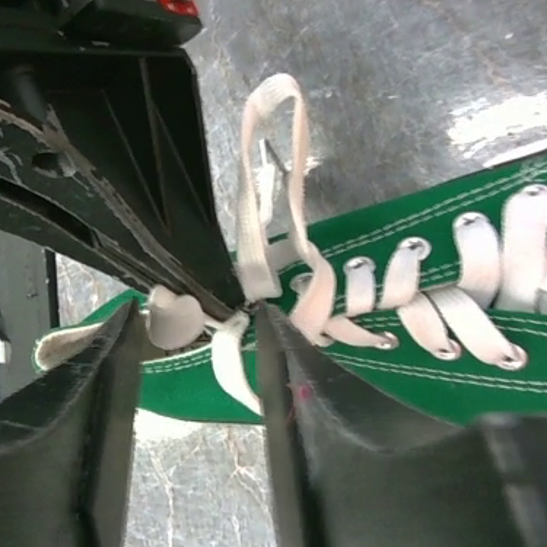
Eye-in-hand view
The left/right gap between the gripper fingers and the shoe seen at (508, 288) measures 86 mm right.
The distance between the lens and the shoe seen at (508, 288) is 157 mm.
